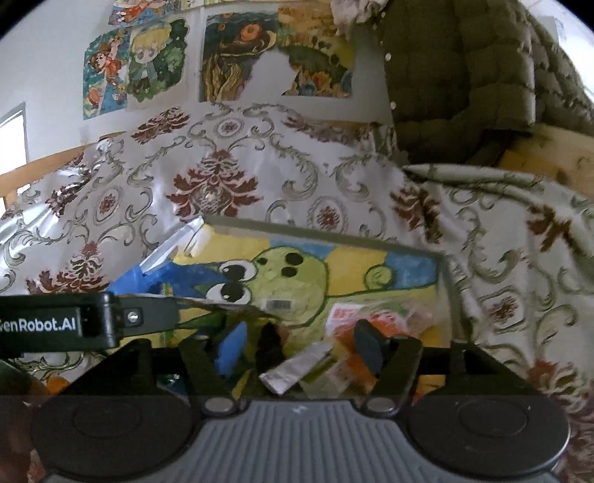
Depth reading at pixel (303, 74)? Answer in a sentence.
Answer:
It's 78.5 cm away.
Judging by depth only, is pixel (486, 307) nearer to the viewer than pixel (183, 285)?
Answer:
yes
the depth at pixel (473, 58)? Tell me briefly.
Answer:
35.2 cm or so.
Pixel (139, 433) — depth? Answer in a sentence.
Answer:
It's 4.0 cm away.
